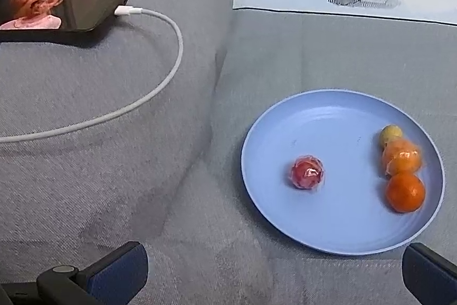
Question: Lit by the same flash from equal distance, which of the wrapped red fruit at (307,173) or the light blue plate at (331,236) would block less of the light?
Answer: the wrapped red fruit

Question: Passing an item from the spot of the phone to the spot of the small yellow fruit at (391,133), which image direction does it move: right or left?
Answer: right

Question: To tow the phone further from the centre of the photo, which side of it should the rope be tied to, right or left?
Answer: left

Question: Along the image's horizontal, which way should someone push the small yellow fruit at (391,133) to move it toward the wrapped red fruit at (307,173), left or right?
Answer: left

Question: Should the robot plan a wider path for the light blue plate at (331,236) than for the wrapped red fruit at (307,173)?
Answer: yes

